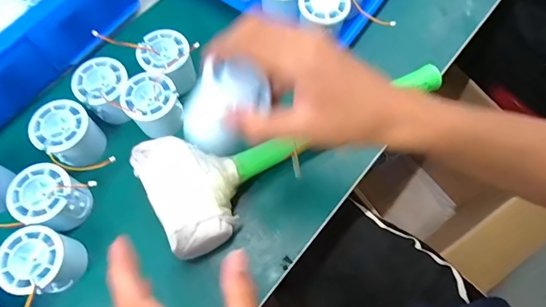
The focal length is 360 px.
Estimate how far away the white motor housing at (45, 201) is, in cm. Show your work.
Edges: (5, 198), (93, 198)
Actual span ≈ 8.5 cm
Span in pixels = 93 - 5 = 88 px
Distance = focal length · actual span / span in pixels = 360 · 8.5 / 88 = 34.8 cm
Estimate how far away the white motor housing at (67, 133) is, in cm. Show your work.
Edges: (28, 136), (105, 136)
Actual span ≈ 8.2 cm
Span in pixels = 105 - 28 = 77 px
Distance = focal length · actual span / span in pixels = 360 · 8.2 / 77 = 38.3 cm
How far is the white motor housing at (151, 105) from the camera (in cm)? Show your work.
Edges: (151, 73), (151, 138)
Actual span ≈ 7.0 cm
Span in pixels = 138 - 73 = 65 px
Distance = focal length · actual span / span in pixels = 360 · 7.0 / 65 = 38.8 cm
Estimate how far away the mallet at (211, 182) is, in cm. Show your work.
Edges: (132, 167), (442, 82)
Actual span ≈ 33.2 cm
Span in pixels = √((442 - 132)² + (167 - 82)²) = 321 px
Distance = focal length · actual span / span in pixels = 360 · 33.2 / 321 = 37.2 cm
